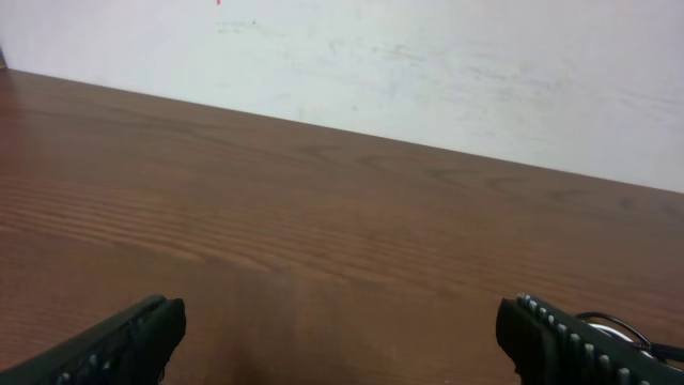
Input: Depth to the pale wall seen at (428, 65), please. Answer in centimetres.
Output: I'd say 56 cm.
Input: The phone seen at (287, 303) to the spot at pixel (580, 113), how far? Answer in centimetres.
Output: This image doesn't seem to have a phone in it.
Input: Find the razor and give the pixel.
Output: The camera can't see the razor from here.
Input: Between the spot at pixel (492, 367) and the spot at pixel (192, 21), what's the distance? Answer in centimetres.
Output: 59 cm
